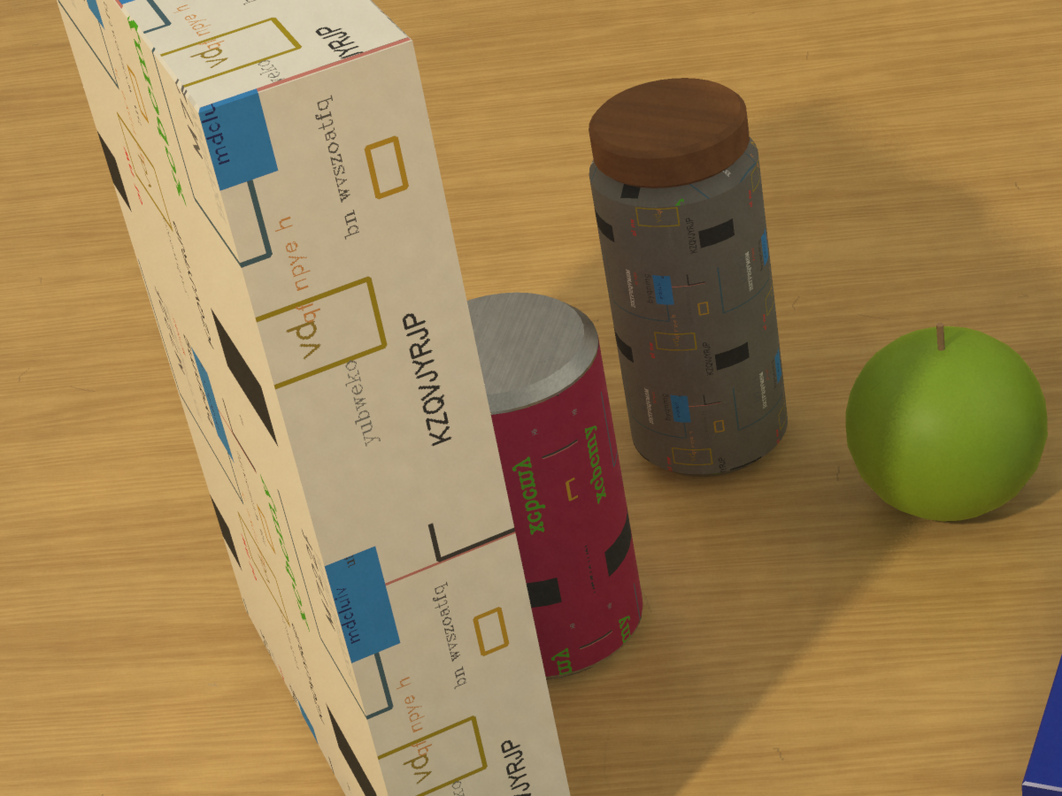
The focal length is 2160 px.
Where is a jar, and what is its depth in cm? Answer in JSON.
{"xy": [688, 275], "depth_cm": 76.4}
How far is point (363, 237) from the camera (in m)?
0.520
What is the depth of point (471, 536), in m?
0.579
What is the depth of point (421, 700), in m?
0.600
